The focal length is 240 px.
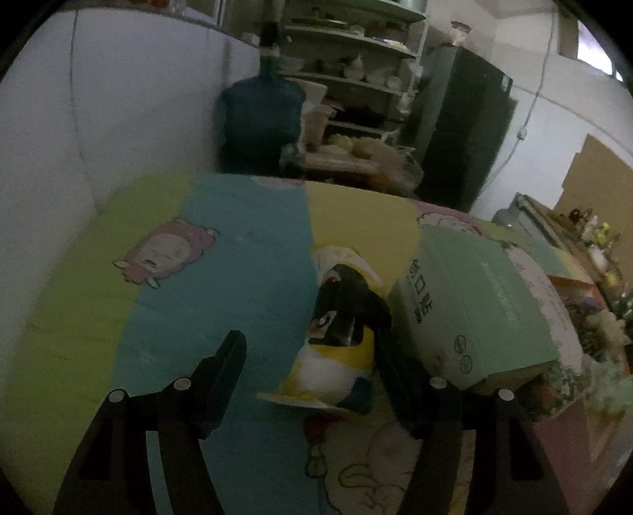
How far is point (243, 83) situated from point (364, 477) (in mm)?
867

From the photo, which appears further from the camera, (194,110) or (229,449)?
(194,110)

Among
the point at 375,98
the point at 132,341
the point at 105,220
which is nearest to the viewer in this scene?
the point at 132,341

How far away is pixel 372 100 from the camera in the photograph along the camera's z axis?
1.550m

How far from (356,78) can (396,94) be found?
31.1 centimetres

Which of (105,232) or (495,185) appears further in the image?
(495,185)

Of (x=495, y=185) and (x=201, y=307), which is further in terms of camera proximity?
(x=495, y=185)

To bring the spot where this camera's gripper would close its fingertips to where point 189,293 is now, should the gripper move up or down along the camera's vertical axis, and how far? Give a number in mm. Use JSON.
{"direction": "up", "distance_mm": 21}

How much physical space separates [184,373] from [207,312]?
1.65 inches

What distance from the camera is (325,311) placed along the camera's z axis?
11.2cm

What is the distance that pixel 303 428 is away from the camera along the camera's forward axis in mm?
103

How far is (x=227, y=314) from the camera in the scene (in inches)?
5.62

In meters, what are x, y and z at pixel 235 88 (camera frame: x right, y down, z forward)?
(-0.232, -0.557, 0.570)

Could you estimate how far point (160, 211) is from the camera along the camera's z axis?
0.206 m

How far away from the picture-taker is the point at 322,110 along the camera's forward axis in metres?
1.015

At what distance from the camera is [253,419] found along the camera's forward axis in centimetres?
10.3

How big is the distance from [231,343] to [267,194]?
17.9cm

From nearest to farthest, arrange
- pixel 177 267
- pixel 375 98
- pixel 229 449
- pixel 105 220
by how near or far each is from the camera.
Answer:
1. pixel 229 449
2. pixel 177 267
3. pixel 105 220
4. pixel 375 98

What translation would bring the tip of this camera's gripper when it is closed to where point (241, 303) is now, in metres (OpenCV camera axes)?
(-0.045, -0.015, 0.020)

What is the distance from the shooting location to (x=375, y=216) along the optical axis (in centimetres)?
24.1

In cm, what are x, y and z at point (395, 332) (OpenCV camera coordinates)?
(4.9, 3.6, 13.5)

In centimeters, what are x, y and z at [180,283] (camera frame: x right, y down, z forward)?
(-9.1, 0.9, 15.3)

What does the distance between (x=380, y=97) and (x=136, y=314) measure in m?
2.081

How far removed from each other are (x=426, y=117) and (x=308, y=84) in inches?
43.53

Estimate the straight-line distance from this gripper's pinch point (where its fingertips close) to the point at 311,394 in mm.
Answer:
43

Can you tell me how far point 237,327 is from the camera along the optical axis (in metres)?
0.138

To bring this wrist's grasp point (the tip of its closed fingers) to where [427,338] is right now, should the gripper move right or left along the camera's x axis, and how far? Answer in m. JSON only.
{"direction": "right", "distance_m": 0.053}
